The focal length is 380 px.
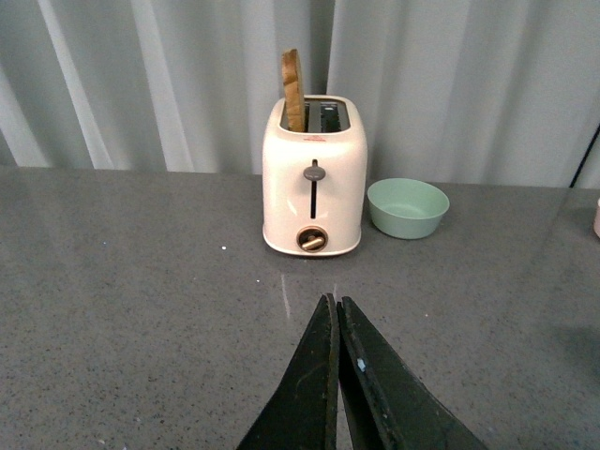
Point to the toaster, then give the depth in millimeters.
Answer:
[311,179], 395 millimeters

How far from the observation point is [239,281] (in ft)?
1.529

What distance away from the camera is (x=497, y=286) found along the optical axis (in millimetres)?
466

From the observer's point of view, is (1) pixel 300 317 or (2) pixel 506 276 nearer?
(1) pixel 300 317

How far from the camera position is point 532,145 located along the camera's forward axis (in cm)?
65.8

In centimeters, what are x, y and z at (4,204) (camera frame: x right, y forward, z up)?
(-49.5, 62.1, 4.3)

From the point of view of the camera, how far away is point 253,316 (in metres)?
0.418

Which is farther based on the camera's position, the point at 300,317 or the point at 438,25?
the point at 438,25

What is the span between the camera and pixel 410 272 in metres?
0.487

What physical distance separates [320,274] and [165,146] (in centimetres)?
41.4

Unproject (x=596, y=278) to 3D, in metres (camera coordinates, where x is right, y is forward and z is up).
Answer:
(0.386, 0.482, -0.063)

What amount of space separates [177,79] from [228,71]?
86 mm

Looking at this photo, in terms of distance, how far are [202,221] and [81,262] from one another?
0.174 meters

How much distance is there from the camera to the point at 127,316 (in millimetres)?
415

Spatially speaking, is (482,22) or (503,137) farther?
(503,137)

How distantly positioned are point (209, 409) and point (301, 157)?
0.878ft

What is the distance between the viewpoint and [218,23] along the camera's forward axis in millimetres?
594

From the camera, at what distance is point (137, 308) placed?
0.426m
